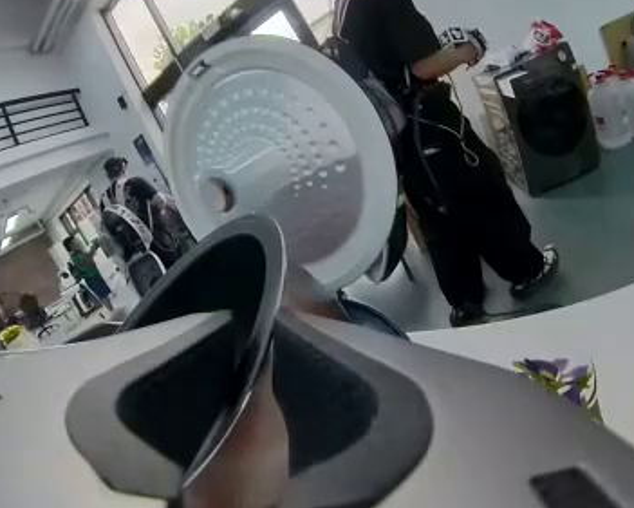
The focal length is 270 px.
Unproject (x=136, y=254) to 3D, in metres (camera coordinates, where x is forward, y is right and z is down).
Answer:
(1.857, -1.385, 0.063)

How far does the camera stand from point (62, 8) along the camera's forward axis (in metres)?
1.871

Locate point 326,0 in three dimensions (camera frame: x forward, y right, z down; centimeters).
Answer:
(208.1, 23.4, -254.8)

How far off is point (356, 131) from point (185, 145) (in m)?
0.204

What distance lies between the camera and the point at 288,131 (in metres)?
0.224

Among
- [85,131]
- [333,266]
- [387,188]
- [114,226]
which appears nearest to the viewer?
[387,188]

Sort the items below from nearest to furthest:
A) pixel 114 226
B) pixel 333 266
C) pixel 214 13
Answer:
pixel 333 266 < pixel 114 226 < pixel 214 13

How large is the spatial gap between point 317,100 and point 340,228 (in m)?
0.117

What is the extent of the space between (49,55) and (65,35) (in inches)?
19.91

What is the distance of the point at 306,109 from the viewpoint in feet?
0.669

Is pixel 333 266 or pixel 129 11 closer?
pixel 333 266

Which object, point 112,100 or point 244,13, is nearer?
point 244,13

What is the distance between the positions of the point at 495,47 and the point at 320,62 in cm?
286.3

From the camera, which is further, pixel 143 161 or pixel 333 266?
pixel 143 161

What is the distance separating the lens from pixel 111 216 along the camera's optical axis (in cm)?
167.5

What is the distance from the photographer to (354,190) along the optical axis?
0.745 feet

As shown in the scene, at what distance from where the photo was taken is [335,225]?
257mm

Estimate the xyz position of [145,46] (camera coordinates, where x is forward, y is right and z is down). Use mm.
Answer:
(2681, -2441, -2965)

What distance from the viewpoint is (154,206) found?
1.956 meters

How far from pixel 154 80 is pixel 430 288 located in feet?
13.716

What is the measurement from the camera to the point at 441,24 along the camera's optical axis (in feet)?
6.179

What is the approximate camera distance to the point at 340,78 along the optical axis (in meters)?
0.172

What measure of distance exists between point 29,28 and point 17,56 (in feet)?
2.137
